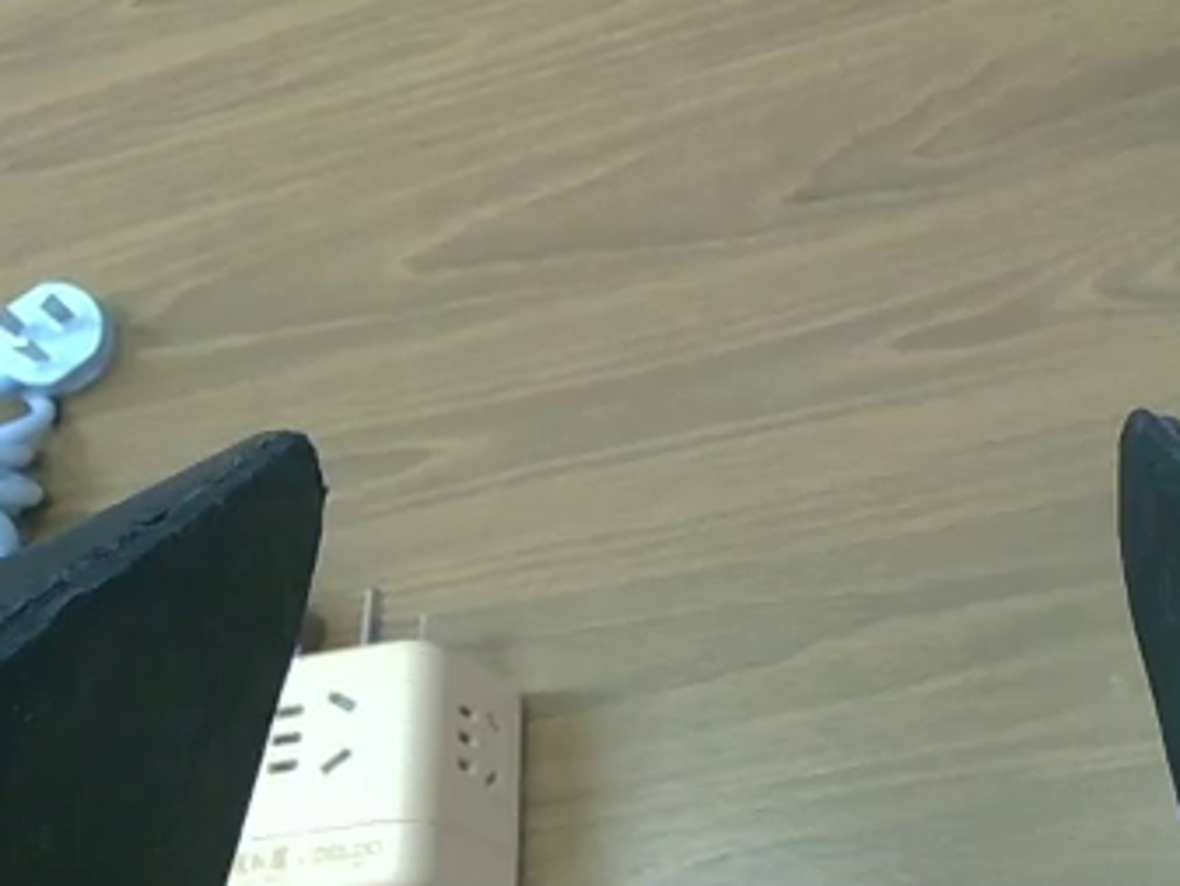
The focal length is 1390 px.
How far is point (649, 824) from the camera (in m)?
0.34
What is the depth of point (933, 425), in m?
0.37
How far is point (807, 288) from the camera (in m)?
0.41
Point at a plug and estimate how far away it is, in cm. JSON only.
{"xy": [50, 344], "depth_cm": 46.6}
